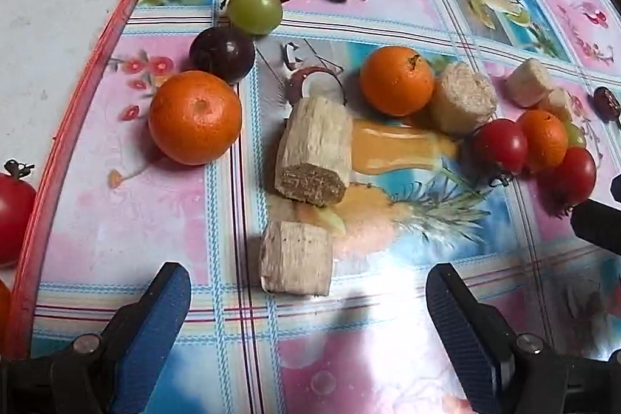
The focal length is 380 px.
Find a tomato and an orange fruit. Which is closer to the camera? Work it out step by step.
Tomato: pixel (0, 202), depth ≈ 9.2 cm
Orange fruit: pixel (195, 111), depth ≈ 12.5 cm
Depths: 9.2 < 12.5
Closer: tomato
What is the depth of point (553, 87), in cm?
19.4
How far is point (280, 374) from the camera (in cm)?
12.2
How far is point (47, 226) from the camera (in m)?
0.11
